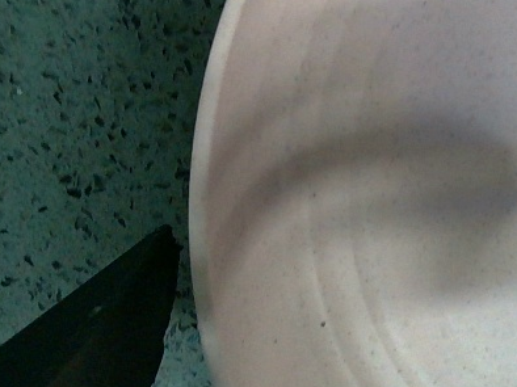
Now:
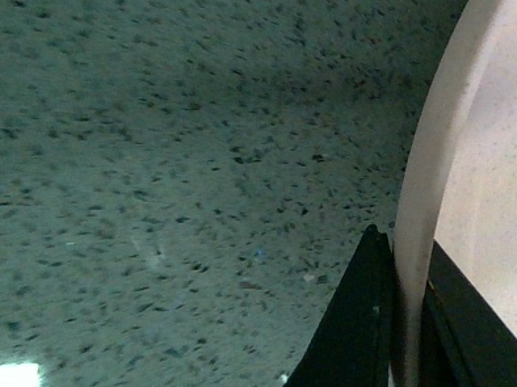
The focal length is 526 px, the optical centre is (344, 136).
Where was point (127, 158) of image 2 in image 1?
out of view
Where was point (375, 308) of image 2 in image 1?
on the gripper
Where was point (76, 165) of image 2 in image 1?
out of view
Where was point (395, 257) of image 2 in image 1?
on the gripper
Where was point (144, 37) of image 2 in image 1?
out of view
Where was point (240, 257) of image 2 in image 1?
hidden
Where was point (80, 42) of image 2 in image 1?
out of view
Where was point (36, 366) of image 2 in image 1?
out of view
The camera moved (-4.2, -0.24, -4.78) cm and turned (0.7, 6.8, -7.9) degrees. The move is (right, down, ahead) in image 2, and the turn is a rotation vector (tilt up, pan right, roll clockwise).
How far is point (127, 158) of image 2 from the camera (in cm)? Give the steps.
Same point in image 1: out of view, so can't triangulate
Estimated depth ~ 14.1 cm
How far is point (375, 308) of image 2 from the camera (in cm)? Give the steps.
Same point in image 1: it moves with the camera, so can't triangulate
Estimated depth ~ 7.5 cm
